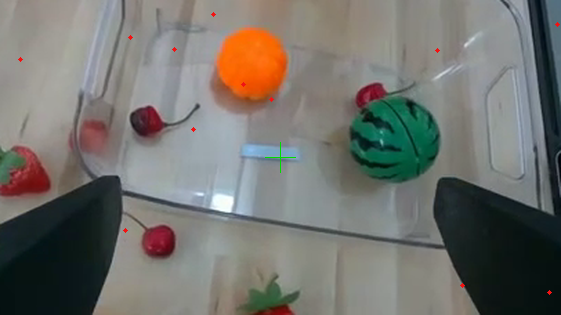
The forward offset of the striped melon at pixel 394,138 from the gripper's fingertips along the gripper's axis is 18.3 cm.
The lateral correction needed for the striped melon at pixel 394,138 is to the right.
